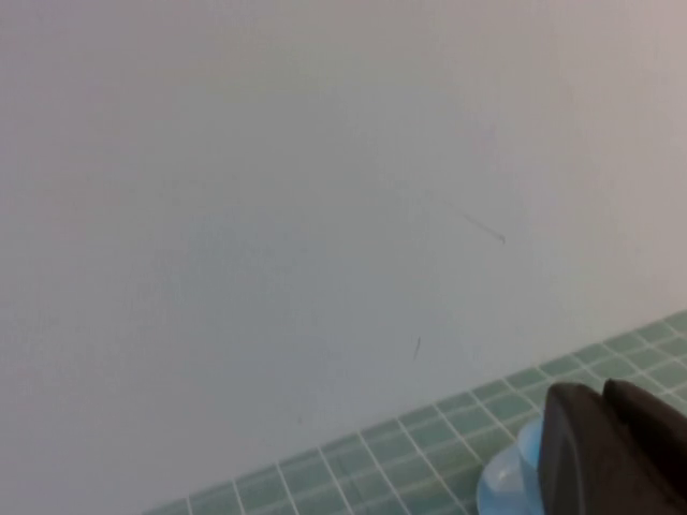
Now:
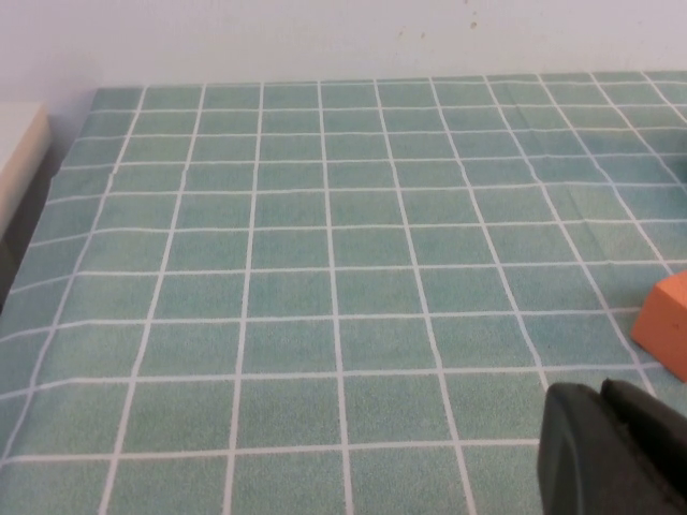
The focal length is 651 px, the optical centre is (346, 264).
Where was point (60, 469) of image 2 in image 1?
out of view
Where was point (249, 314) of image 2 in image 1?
out of view
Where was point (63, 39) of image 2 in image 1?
out of view
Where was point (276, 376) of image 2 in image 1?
out of view
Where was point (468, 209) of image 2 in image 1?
out of view
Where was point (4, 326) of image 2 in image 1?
out of view
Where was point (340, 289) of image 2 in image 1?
out of view
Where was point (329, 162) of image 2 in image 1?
out of view
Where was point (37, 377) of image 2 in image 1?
out of view
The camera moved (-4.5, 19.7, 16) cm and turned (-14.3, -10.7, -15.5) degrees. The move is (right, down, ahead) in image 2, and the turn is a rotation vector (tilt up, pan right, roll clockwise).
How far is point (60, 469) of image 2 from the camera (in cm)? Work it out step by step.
Same point in image 1: out of view, so can't triangulate
Estimated depth ≈ 27.6 cm
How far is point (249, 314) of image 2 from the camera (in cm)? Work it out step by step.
Same point in image 1: out of view, so can't triangulate
Estimated depth ≈ 34.7 cm
